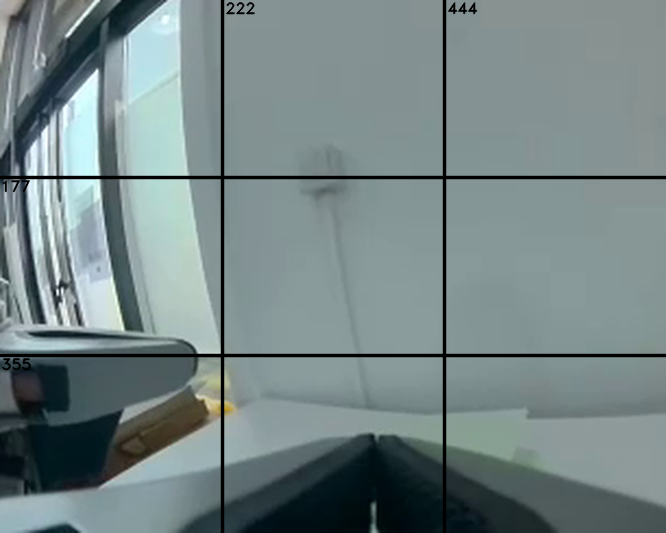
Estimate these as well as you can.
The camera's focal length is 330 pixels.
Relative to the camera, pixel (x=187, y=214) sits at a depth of 135.5 cm.
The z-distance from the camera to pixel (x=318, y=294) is 70.6 cm.
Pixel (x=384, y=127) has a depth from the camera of 59.9 cm.
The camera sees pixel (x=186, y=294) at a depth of 142.8 cm.
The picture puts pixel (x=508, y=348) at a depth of 53.0 cm.
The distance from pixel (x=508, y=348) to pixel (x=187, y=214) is 130.0 cm.
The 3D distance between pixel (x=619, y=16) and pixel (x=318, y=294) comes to 81.4 cm.
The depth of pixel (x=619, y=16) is 36.7 cm.
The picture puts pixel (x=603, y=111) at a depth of 41.2 cm.
